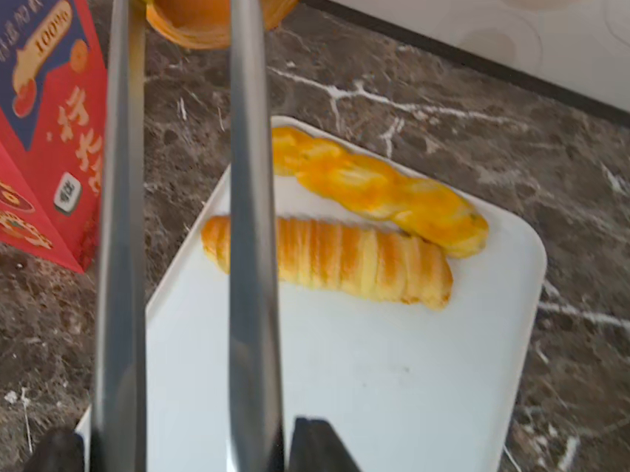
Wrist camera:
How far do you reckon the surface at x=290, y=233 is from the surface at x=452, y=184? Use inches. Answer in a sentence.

The estimated distance from the surface at x=452, y=184 to the surface at x=290, y=233 is 6.7 in.

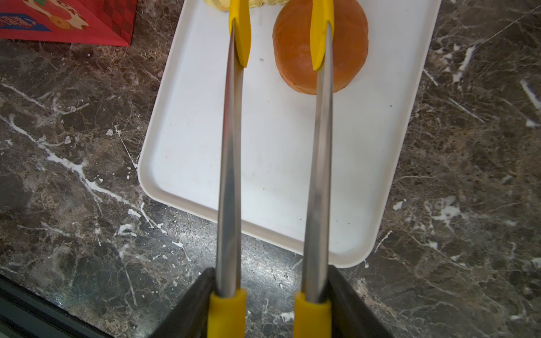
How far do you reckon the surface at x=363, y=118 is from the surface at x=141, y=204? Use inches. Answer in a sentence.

The estimated distance from the surface at x=141, y=204 to the surface at x=363, y=118 is 10.8 in.

